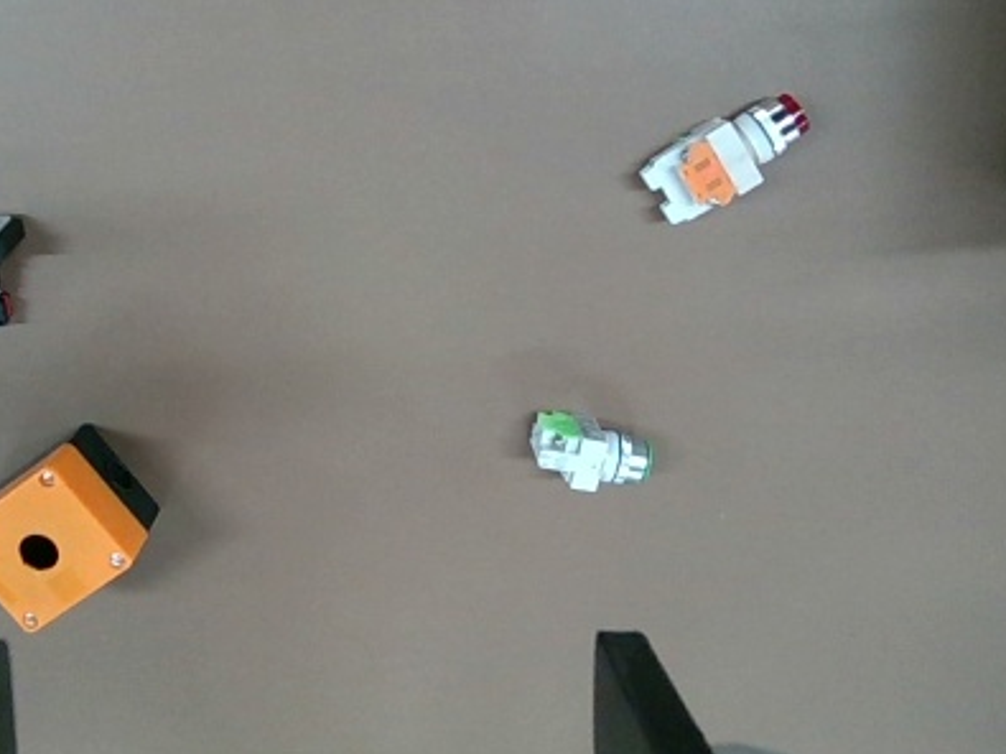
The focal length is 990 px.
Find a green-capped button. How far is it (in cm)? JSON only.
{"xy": [589, 452], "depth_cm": 53.2}
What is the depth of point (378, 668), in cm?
61.1
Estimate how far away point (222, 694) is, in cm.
62.0
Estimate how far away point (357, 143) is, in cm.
52.5
